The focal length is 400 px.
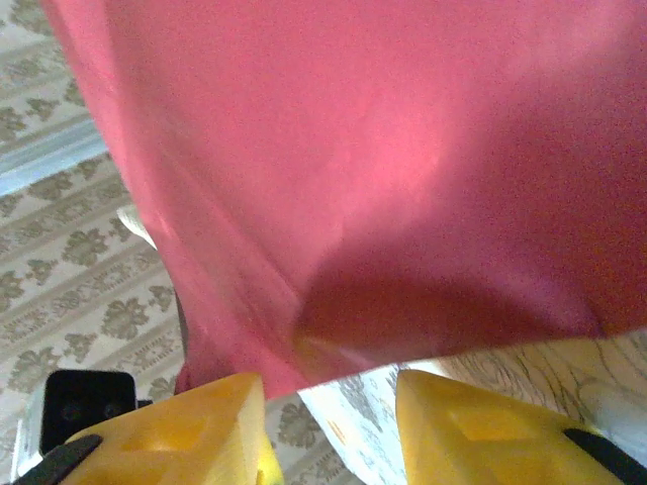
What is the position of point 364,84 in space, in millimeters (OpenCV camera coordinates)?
(7, -27, 68)

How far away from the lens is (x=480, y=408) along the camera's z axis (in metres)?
0.071

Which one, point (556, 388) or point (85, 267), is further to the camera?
point (85, 267)

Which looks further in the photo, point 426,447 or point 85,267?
point 85,267

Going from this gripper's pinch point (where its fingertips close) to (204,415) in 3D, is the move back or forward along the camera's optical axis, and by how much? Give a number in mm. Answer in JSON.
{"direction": "back", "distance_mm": 22}

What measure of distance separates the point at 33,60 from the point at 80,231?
26.0cm

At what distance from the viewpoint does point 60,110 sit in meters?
0.645

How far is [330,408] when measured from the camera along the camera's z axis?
0.329m

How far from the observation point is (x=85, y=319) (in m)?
0.600

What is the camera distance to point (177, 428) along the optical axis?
7.2 cm

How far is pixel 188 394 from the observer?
79mm

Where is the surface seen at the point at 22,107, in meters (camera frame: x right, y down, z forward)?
(-0.470, -0.208, 0.604)

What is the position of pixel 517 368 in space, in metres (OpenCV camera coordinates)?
(0.036, 0.024, 0.075)

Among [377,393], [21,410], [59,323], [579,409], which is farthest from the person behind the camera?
[59,323]

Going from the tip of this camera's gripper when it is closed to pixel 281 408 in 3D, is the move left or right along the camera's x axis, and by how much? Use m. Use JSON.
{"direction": "left", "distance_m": 0.068}

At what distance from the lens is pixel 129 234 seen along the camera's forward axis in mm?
661

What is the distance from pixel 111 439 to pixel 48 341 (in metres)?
0.653

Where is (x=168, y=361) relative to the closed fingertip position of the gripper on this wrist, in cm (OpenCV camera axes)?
(-24.0, 14.4, 49.9)

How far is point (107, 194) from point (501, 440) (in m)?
0.751

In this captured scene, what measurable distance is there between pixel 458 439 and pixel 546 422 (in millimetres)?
16

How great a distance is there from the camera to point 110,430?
66 millimetres

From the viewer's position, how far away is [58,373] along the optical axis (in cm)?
18.6

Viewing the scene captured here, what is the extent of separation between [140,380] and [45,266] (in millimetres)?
244

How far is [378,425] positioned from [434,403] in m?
0.145

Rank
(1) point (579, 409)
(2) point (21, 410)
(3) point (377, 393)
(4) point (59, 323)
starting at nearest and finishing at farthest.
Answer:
(1) point (579, 409) < (3) point (377, 393) < (2) point (21, 410) < (4) point (59, 323)

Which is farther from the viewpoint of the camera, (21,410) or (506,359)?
(21,410)

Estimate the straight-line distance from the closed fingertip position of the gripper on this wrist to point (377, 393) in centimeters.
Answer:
8.4
